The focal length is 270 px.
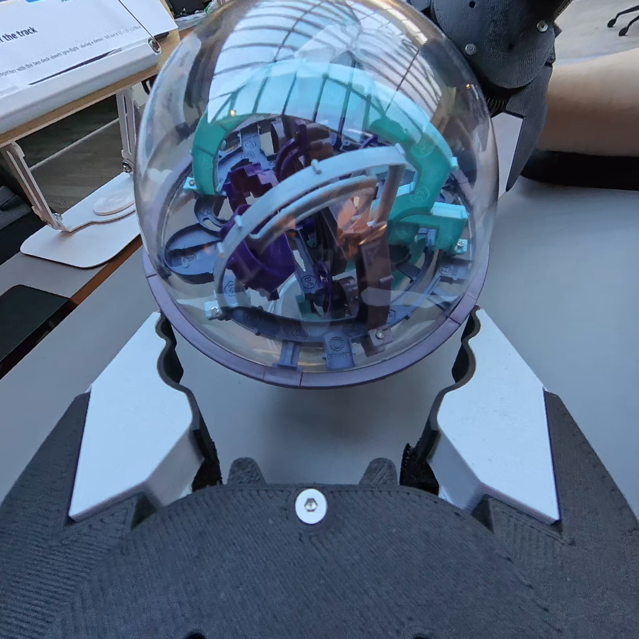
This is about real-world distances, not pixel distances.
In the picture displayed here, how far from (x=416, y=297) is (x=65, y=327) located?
1.055 feet

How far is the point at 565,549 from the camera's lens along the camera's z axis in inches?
1.88

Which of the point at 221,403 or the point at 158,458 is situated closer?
the point at 158,458

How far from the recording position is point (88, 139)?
319.5 centimetres

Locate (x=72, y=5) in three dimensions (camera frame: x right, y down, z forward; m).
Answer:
(-0.225, -0.286, 0.244)

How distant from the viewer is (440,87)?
81 millimetres

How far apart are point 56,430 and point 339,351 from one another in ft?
0.272

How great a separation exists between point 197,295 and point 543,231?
0.973ft

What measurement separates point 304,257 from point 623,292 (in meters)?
0.252

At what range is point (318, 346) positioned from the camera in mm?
100

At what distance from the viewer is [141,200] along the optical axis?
0.309 ft

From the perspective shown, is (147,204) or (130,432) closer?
(130,432)

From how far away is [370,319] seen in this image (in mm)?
95

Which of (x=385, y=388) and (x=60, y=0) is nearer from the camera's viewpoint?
(x=385, y=388)

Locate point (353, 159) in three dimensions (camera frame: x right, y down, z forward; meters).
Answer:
(0.009, -0.042, 0.070)

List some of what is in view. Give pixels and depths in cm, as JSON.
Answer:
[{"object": "maze ball", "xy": [316, 193], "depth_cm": 7.1}, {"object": "grey table", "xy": [553, 294], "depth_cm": 20.5}, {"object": "white stand", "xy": [47, 94], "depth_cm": 22.1}]

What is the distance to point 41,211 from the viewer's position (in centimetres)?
31.7

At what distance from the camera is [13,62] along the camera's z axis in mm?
213
